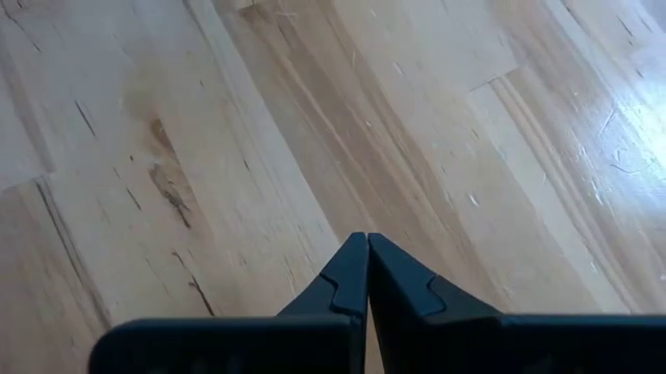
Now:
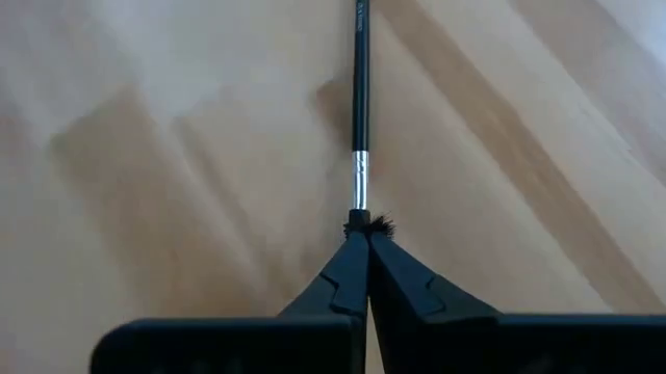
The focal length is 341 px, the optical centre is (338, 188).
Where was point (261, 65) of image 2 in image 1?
out of view
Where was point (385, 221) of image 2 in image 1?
out of view
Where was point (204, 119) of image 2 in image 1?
out of view
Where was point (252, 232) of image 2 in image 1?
out of view
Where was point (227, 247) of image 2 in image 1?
out of view
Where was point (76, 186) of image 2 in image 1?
out of view
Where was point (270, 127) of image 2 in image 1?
out of view
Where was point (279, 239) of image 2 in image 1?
out of view
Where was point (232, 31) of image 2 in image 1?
out of view
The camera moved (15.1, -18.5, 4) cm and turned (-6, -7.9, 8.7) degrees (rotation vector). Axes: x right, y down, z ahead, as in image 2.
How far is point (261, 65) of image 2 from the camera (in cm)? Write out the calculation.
Same point in image 1: out of view, so can't triangulate
Depth ≈ 13.4 cm
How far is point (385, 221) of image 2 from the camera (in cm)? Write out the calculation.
Same point in image 1: out of view, so can't triangulate
Depth ≈ 12.3 cm
